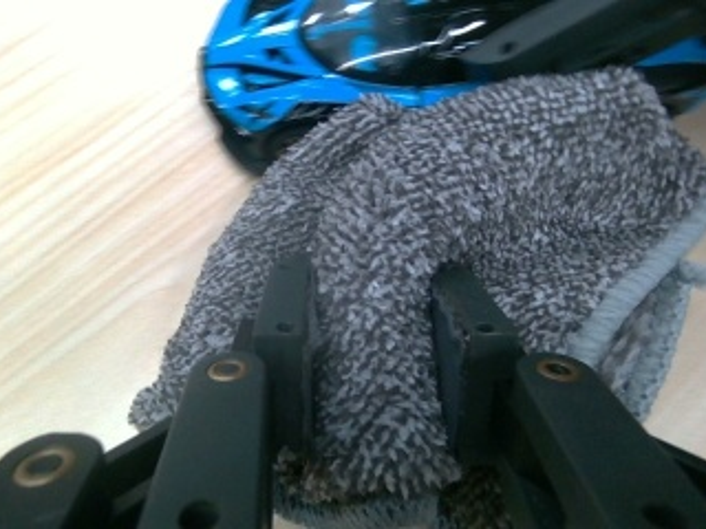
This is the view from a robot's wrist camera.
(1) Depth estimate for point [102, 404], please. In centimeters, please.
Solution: about 12.4cm
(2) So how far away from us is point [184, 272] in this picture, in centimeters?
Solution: about 13.7cm
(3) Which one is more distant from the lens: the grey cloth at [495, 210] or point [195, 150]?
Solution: point [195, 150]
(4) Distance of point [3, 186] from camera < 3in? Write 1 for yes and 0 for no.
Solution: 0
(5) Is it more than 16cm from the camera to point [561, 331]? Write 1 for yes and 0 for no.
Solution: 0
